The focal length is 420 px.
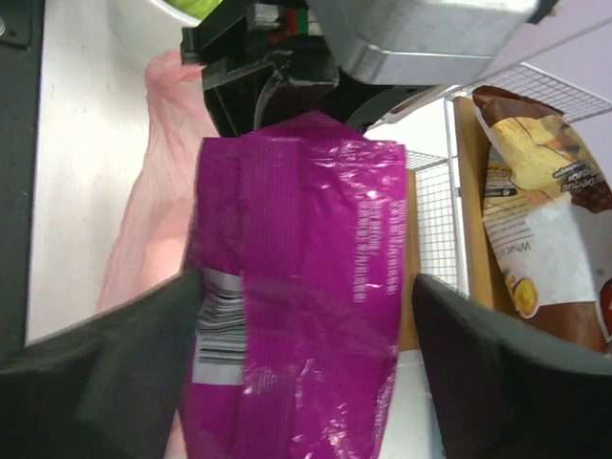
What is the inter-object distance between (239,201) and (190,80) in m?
0.184

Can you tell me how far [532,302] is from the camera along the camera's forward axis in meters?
0.337

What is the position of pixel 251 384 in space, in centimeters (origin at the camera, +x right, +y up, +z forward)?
(-1.7, -4.7, 12.6)

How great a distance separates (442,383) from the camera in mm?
112

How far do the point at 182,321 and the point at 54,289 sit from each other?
37.5cm

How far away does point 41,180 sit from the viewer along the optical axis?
0.432m

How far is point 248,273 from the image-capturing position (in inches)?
5.03

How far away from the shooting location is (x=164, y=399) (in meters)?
0.110

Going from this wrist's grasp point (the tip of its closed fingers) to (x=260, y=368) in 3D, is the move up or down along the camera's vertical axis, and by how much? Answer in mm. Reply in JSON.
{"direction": "down", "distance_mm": 24}

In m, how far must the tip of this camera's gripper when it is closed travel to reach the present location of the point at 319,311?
0.025

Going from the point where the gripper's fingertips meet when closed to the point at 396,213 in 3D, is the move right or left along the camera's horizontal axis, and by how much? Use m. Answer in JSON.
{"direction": "right", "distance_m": 0.028}

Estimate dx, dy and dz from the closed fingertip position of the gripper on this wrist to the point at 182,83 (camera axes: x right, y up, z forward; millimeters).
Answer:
(-83, 116, 129)

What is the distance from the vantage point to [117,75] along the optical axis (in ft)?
1.581

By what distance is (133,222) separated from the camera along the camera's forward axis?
33.3 cm

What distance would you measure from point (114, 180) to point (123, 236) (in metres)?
0.164

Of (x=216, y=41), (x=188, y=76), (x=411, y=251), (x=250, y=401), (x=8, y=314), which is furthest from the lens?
(x=411, y=251)

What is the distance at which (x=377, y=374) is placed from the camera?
12.8cm

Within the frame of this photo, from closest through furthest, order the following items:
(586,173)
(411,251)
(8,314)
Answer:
(586,173)
(8,314)
(411,251)

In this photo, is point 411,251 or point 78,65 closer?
point 78,65

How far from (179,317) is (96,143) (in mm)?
411

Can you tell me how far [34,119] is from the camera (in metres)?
0.433

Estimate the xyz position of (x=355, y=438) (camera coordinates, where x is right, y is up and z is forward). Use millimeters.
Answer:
(15, -65, 128)

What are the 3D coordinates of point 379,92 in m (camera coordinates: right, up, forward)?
(0.028, 0.052, 0.156)

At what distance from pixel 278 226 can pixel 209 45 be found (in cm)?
10.0

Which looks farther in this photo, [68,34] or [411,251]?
[411,251]

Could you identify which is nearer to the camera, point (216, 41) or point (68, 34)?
point (216, 41)

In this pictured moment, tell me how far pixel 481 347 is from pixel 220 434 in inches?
3.40
